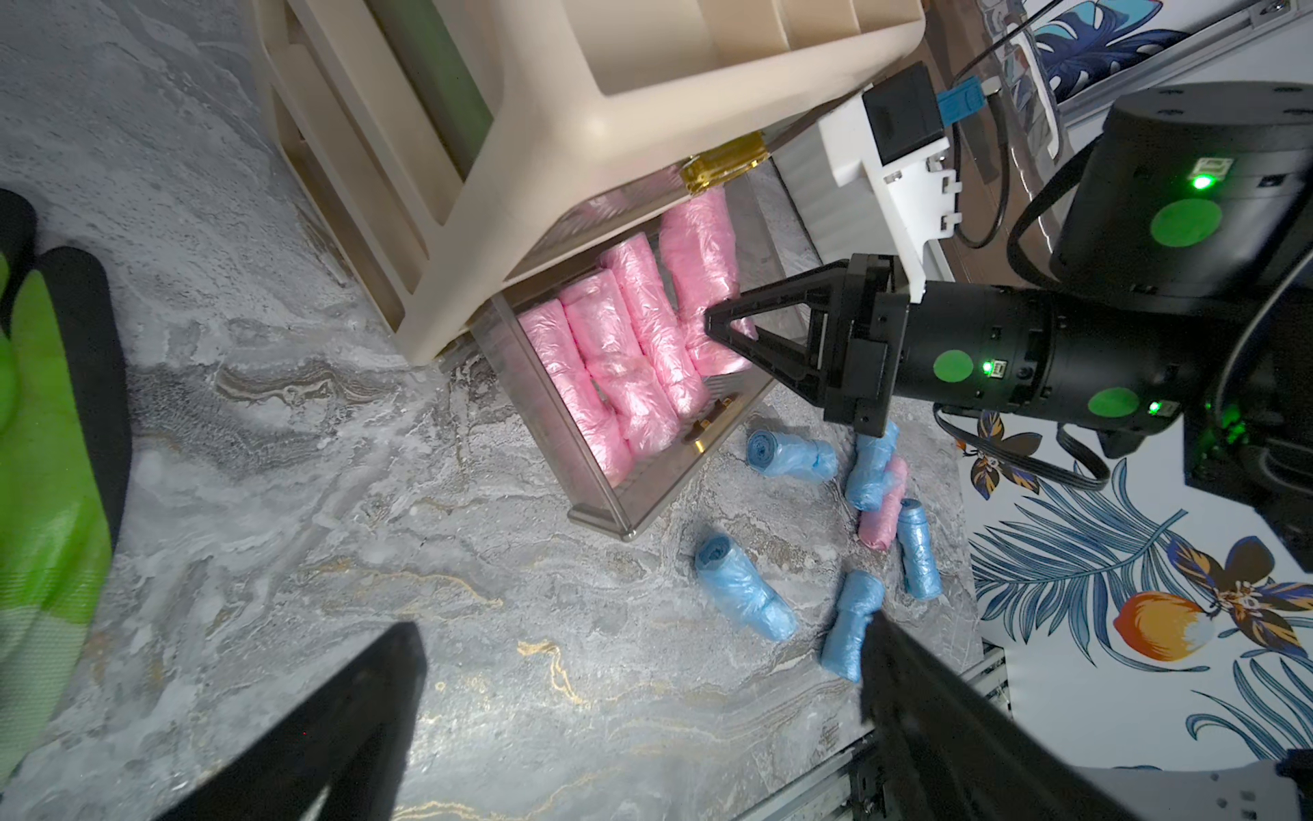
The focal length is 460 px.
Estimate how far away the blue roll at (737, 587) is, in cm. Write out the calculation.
Real span: about 10.4 cm
Opposite edges: (703, 546), (781, 640)
Span in pixels = sqrt((781 - 703)^2 + (640 - 546)^2) = 122 px
Distance = focal length * real span / span in pixels = 460 * 10.4 / 122 = 39.2 cm
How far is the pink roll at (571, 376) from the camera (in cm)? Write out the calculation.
Real span: about 9.8 cm
Opposite edges: (537, 306), (623, 479)
Span in pixels = sqrt((623 - 537)^2 + (479 - 306)^2) = 193 px
Distance = focal length * real span / span in pixels = 460 * 9.8 / 193 = 23.4 cm
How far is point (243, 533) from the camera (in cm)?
24.5
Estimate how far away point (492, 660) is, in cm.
30.5
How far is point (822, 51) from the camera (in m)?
0.154
